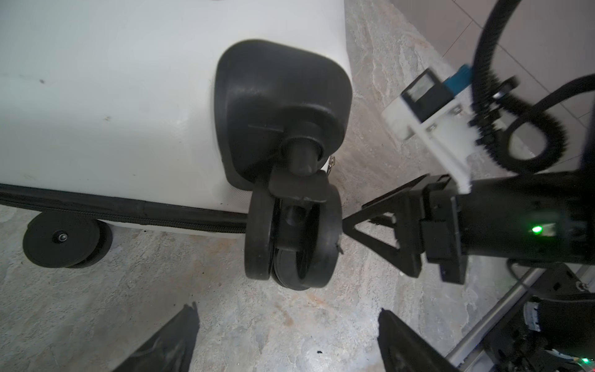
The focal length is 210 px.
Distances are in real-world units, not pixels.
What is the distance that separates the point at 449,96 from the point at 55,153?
233 millimetres

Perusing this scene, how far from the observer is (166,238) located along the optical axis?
0.895 ft

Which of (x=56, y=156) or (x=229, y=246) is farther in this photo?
(x=229, y=246)

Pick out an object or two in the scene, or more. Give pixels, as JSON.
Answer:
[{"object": "double spinner wheel", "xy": [290, 238]}]

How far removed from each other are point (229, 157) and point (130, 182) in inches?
2.67

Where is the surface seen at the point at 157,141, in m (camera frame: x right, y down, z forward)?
(-0.062, -0.025, 0.099)

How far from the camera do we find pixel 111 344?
0.225 metres

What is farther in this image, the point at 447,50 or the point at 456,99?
the point at 447,50

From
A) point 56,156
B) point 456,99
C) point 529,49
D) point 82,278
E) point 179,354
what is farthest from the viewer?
point 529,49

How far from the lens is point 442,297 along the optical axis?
0.308 meters

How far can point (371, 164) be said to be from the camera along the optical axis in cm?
37.7

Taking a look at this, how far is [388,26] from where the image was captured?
21.63 inches

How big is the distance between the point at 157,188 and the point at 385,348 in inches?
5.59

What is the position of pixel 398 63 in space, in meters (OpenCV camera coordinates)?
(0.266, -0.300, 0.499)

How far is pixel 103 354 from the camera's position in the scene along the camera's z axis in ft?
0.725

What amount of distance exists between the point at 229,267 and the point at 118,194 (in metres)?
0.166

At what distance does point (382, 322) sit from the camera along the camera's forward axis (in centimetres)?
8.6

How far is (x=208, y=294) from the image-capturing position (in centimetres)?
25.8
